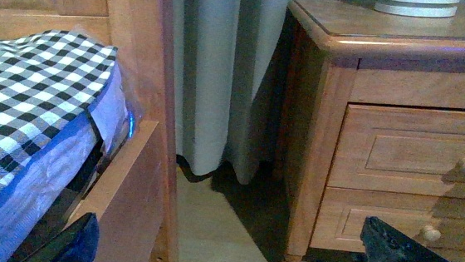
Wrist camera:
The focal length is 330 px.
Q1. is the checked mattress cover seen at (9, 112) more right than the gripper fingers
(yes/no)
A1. no

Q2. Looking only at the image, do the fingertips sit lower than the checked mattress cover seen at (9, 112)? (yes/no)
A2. Yes.

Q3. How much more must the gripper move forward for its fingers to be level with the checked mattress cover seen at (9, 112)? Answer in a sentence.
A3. The forward distance from the fingertips along the gripper's pointing direction to the checked mattress cover seen at (9, 112) is 136 millimeters.

